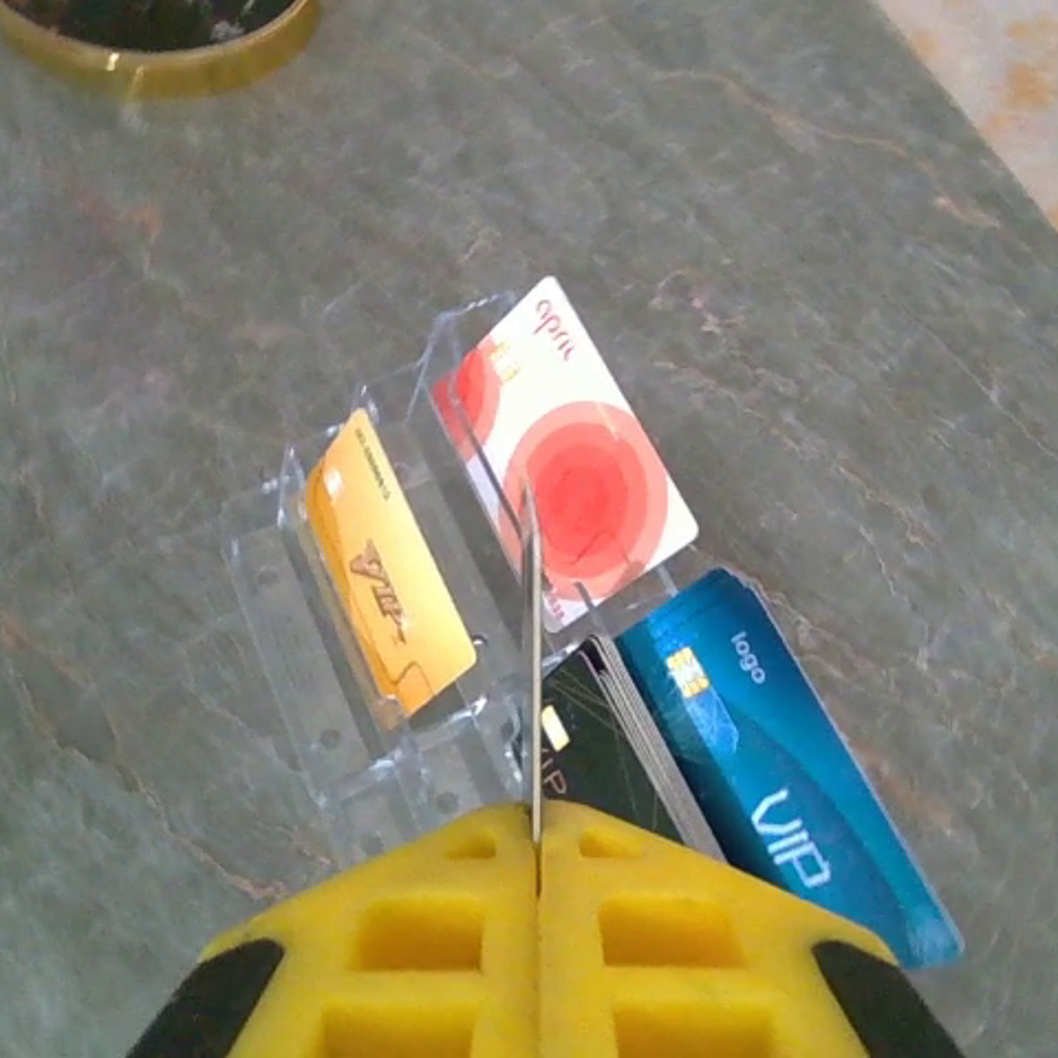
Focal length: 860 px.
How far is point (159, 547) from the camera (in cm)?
30.2
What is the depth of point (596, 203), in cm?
40.3
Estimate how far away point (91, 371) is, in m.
0.33
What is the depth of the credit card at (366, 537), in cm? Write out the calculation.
Actual size ≈ 8.4 cm
Endpoints: (327, 450), (438, 693)
Size in pixels = √((438 − 327)² + (693 − 450)²) = 267 px
Distance from the camera = focal length × actual size ÷ size in pixels = 860 × 8.4 ÷ 267 = 27.1 cm
